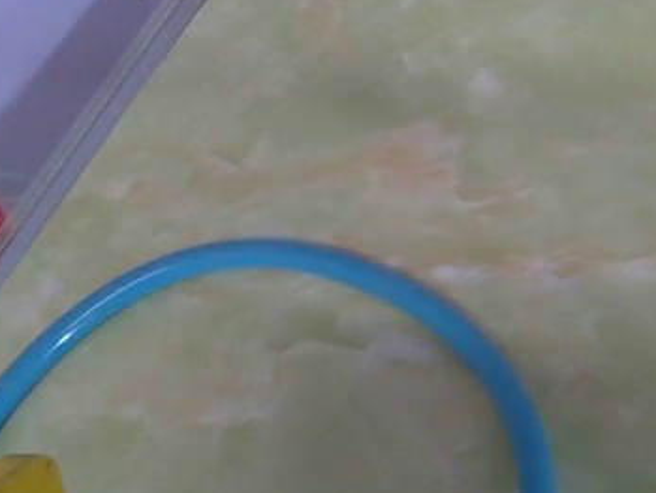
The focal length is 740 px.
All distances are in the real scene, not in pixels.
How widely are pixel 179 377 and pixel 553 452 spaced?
104 millimetres

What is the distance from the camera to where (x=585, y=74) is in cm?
22.6

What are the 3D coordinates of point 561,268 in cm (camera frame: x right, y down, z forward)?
(6.3, 0.6, 19.3)

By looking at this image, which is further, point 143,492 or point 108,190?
point 108,190

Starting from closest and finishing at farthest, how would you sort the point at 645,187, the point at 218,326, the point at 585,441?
the point at 585,441
the point at 645,187
the point at 218,326

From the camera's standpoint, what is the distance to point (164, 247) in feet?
0.794

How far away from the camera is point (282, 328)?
0.691 feet

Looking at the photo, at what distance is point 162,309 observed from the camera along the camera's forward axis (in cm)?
22.8

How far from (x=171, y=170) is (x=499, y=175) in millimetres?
113

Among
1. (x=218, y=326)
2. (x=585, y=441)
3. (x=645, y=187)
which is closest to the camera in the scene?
(x=585, y=441)

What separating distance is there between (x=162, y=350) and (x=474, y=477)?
98 mm

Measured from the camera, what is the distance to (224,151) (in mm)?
258

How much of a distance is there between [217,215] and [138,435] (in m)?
0.071

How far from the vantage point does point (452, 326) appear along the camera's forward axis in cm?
19.0

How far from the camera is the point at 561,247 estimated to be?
19.6cm

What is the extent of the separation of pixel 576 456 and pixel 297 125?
142mm

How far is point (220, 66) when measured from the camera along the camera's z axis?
0.929ft

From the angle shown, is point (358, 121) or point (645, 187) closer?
point (645, 187)

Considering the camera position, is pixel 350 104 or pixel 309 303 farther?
pixel 350 104

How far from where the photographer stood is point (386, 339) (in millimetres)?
198

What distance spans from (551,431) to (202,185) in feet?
0.457

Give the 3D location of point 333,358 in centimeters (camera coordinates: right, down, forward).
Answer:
(0.2, 3.0, 20.0)

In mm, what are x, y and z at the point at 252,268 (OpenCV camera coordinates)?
(-22, 6, 225)
